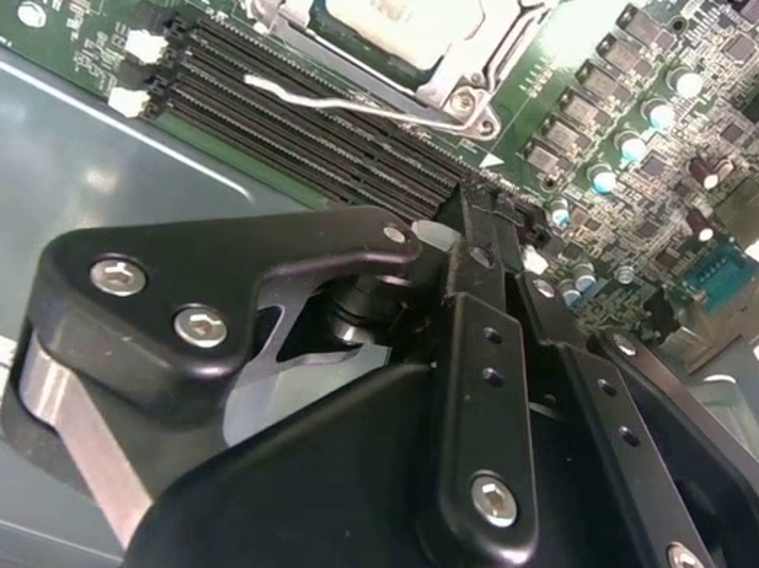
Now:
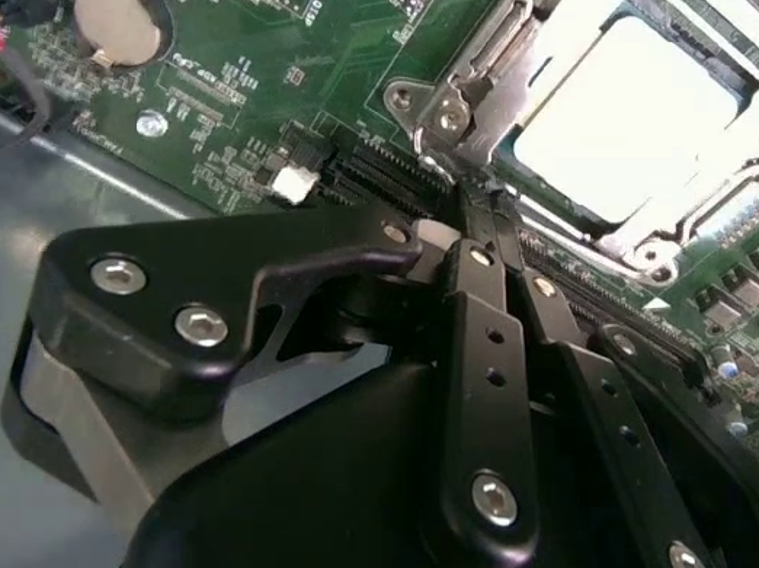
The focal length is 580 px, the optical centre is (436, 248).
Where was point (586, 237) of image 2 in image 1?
[407, 91]
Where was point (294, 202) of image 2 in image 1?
[146, 63]
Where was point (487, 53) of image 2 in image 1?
out of view
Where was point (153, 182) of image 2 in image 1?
[41, 71]
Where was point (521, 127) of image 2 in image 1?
out of view
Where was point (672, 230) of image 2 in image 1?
[480, 77]
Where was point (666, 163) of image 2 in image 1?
[454, 9]
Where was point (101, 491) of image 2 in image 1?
on the gripper
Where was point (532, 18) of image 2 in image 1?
out of view
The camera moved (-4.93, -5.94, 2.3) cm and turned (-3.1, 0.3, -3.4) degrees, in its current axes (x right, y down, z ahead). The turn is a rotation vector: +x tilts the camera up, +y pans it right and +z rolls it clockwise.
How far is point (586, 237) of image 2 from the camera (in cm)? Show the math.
Same point in image 1: (407, 91)
Lens distortion: small
With the camera's turn undone = (407, 91) rotated by (3.1, -0.3, 3.4) degrees = (414, 55)
Parallax in y = 55 - 237 = -182 px
Pixels from centre = 55 - 248 = -193 px
Depth = (focal length × move down - pixels from centre × move ahead) / parallax = (580 × (-5.94) - (-193) × 2.3) / (-182) = (-3445.2 - (-443.9)) / (-182) = -3001.3 / (-182) = 16.5 cm
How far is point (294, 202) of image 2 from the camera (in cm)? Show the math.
Same point in image 1: (146, 63)
Lens distortion: small
With the camera's turn undone = (146, 63) rotated by (3.1, -0.3, 3.4) degrees = (149, 10)
Parallax in y = 10 - 202 = -192 px
Pixels from centre = 10 - 248 = -238 px
Depth = (focal length × move down - pixels from centre × move ahead) / parallax = (580 × (-5.94) - (-238) × 2.3) / (-192) = (-3445.2 - (-547.4)) / (-192) = -2897.8 / (-192) = 15.1 cm
